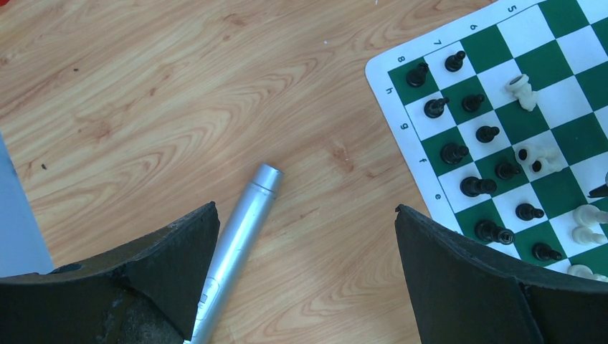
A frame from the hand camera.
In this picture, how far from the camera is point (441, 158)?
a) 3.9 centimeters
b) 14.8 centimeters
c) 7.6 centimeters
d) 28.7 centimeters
d) 28.7 centimeters

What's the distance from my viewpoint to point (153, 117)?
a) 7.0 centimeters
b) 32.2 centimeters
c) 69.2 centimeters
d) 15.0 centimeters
b) 32.2 centimeters

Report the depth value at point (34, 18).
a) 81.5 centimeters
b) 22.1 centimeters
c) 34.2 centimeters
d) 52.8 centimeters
c) 34.2 centimeters

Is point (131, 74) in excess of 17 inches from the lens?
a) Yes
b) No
b) No

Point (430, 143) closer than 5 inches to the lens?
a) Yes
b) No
b) No

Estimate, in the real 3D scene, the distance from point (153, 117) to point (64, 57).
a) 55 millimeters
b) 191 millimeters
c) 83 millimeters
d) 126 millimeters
d) 126 millimeters

